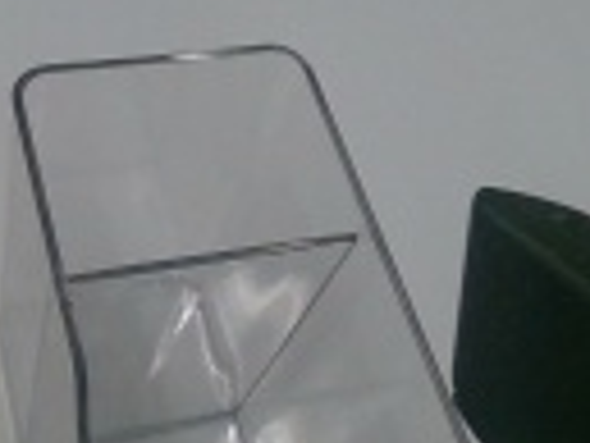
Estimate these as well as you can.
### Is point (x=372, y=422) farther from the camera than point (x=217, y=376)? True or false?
false

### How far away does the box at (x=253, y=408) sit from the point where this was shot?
Along the camera's viewing axis, the box at (x=253, y=408) is 277 mm out.

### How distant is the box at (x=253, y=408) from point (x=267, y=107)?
The segment joining point (x=267, y=107) and the box at (x=253, y=408) has a length of 95 mm.

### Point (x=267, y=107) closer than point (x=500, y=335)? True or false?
false

